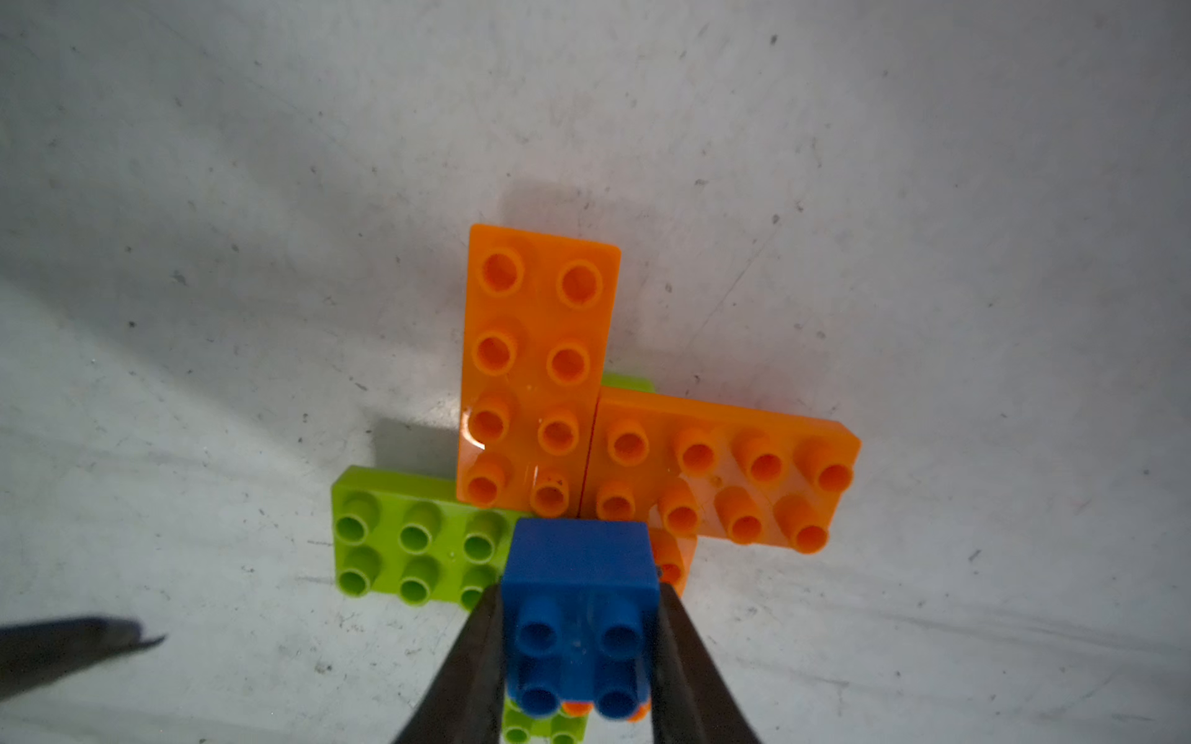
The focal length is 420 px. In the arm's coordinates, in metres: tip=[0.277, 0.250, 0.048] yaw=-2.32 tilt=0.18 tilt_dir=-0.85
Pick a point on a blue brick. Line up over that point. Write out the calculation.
Blue brick: pixel (579, 559)
Where the gripper would land: (587, 609)
Offset right in the image ≈ -0.002 m
Offset up in the image ≈ 0.016 m
Image right, in the arm's axes = (cos(yaw), sin(yaw)) = (cos(-2.32), sin(-2.32)) = (-0.681, -0.732)
Image up, in the arm's axes = (-sin(yaw), cos(yaw)) = (0.732, -0.681)
Move = offset right × image right + offset up × image up = -0.002 × (-0.681, -0.732) + 0.016 × (0.732, -0.681) = (0.013, -0.009) m
New position = tip + move = (0.277, 0.250) + (0.013, -0.009) = (0.290, 0.241) m
Length of the move = √(0.013² + (-0.009)²) = 0.016 m
Lined up to begin with (within 0.02 m)? 0.016 < 0.02, so yes
